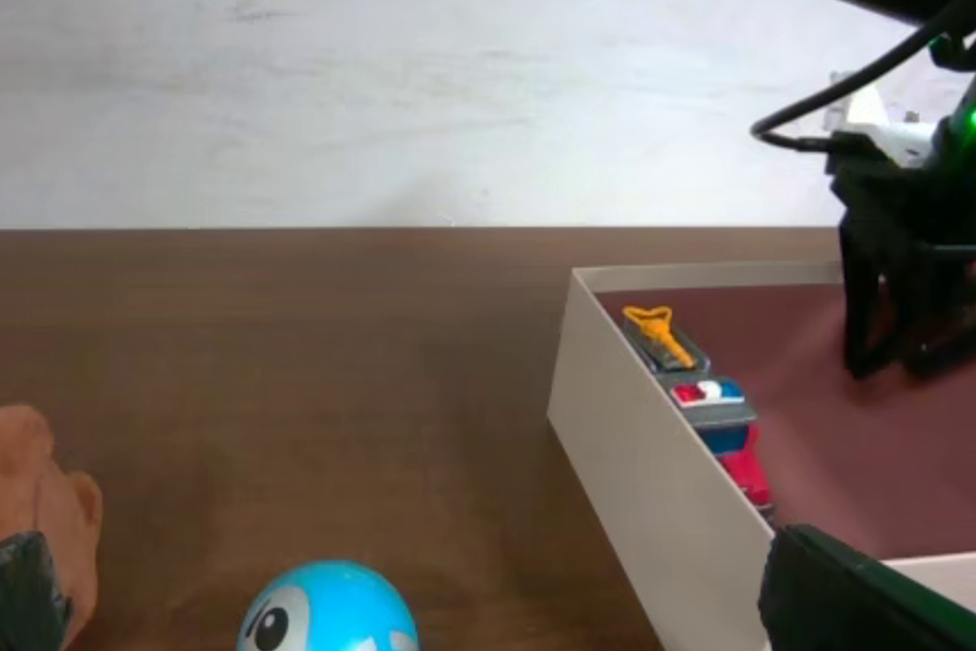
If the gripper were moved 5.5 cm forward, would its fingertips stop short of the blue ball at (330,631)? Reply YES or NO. YES
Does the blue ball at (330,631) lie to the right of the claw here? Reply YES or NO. NO
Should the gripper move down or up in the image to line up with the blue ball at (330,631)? down
